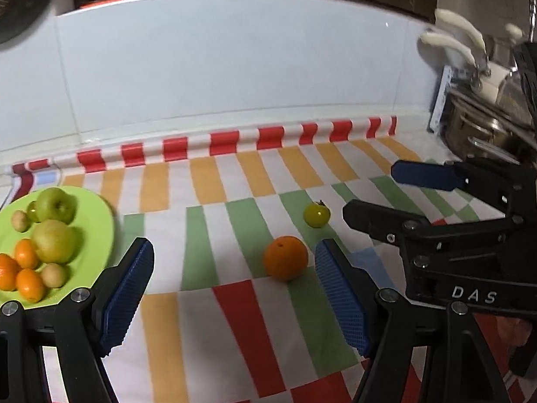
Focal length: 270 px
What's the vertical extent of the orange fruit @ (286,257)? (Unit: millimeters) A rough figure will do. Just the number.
33
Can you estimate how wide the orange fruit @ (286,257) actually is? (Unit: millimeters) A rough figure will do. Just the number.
42
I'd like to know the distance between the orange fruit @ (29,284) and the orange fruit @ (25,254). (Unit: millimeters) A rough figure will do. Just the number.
43
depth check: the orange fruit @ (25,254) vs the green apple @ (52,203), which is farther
green apple
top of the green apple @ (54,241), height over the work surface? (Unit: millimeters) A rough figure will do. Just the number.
50
